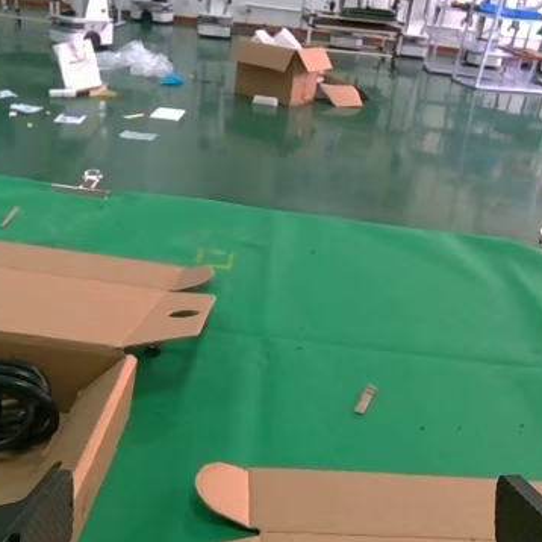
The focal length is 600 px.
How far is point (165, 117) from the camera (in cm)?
354.3
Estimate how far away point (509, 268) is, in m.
0.66
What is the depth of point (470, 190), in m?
3.03
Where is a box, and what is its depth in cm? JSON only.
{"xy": [280, 71], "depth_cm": 400.0}
